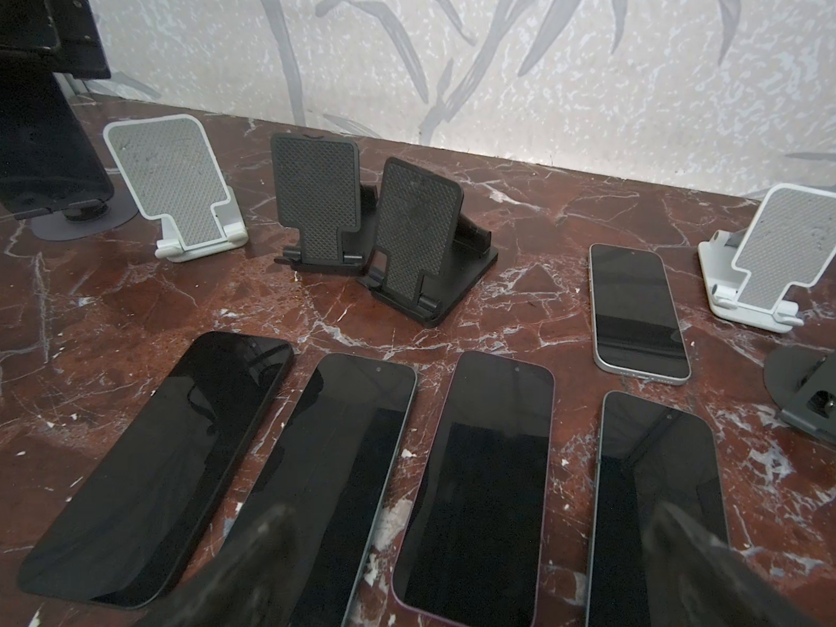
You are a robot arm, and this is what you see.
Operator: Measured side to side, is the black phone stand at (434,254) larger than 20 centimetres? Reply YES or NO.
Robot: NO
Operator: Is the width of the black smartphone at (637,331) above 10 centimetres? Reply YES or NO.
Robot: NO
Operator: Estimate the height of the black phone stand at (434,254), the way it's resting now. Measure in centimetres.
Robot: 9.5 centimetres
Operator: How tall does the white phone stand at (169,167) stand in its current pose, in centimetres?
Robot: 9.3 centimetres
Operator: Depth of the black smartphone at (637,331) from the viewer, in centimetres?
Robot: 29.1 centimetres
